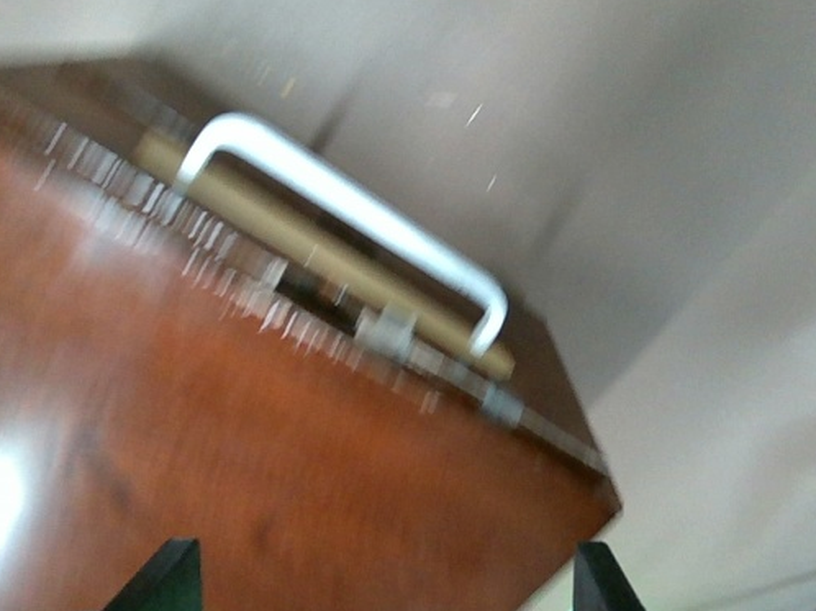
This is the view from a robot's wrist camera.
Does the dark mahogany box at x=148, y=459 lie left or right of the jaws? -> left
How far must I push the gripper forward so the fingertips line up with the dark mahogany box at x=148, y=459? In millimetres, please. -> 114
